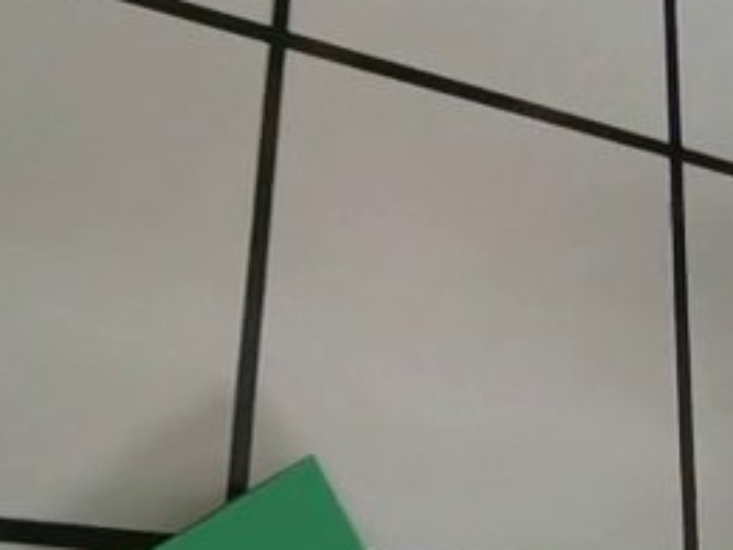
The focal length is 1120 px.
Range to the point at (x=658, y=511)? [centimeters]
23.0
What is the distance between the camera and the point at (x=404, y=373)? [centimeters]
21.4
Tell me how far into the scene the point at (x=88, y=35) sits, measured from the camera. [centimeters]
20.5
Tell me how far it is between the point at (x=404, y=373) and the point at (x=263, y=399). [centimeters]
2.9
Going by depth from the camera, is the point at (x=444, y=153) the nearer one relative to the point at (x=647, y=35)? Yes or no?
yes
